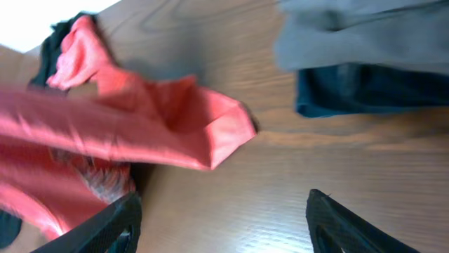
Does reaching the grey-olive garment at (396, 38) mean moving the hand left or right? Answer: Right.
vertical gripper-frame offset to the grey-olive garment at (396, 38)? Answer: Up 63 mm.
